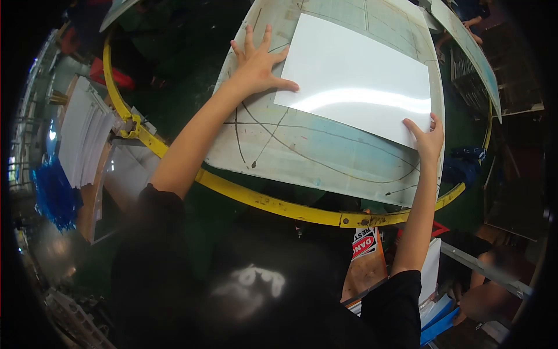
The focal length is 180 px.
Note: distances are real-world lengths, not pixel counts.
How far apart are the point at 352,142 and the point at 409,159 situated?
16.2cm

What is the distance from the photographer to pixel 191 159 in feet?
0.806

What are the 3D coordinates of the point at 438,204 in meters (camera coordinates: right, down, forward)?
(0.638, 0.110, 0.512)

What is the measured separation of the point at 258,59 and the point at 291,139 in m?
0.156

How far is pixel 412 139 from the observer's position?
30.5 centimetres

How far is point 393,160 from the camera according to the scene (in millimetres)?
331

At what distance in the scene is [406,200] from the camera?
1.122 ft

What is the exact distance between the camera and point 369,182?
33.5 cm

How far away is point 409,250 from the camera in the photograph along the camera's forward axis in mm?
266

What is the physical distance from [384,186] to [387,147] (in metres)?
0.084

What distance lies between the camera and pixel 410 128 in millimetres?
301

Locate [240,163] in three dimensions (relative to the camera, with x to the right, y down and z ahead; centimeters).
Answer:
(-7.4, -2.5, 31.0)

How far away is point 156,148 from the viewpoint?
434 mm

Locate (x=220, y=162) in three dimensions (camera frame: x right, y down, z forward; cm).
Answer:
(-11.1, -2.8, 30.7)

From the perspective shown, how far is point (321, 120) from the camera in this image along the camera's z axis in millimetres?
316
